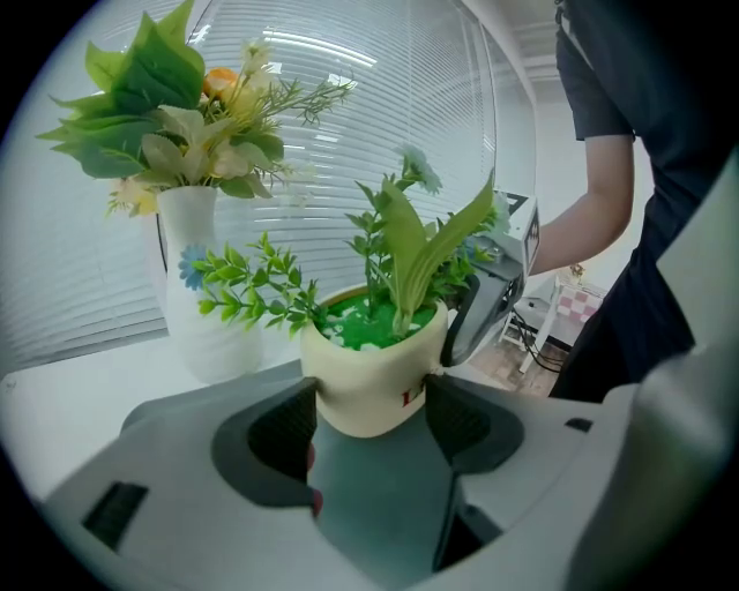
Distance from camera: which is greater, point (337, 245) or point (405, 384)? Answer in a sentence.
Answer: In this photo, of point (337, 245) and point (405, 384), the more distant one is point (337, 245).
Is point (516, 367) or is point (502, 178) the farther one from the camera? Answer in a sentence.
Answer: Of point (516, 367) and point (502, 178), the more distant from the viewpoint is point (516, 367).
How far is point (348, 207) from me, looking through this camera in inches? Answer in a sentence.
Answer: The distance between the lens and point (348, 207) is 12.9 in.
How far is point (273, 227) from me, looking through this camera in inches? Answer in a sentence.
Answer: Point (273, 227) appears at a camera distance of 10.7 in.
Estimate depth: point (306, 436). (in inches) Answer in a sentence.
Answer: The picture puts point (306, 436) at a depth of 2.6 in.
